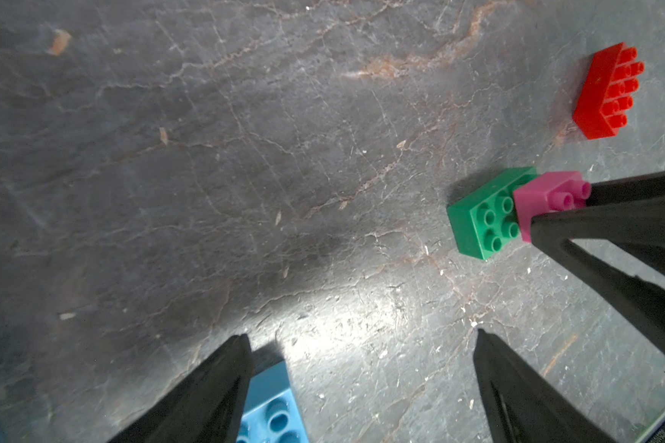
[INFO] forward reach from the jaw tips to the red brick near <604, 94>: 5.9 inches.
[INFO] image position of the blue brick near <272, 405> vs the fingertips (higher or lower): Lower.
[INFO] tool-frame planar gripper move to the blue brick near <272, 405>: Left: 1.4 inches / down: 1.0 inches.
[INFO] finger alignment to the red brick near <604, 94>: Right: 7.5 inches / up: 2.9 inches.
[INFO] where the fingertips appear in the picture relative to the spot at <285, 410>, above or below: Above.
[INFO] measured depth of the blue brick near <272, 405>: 4.1 inches.
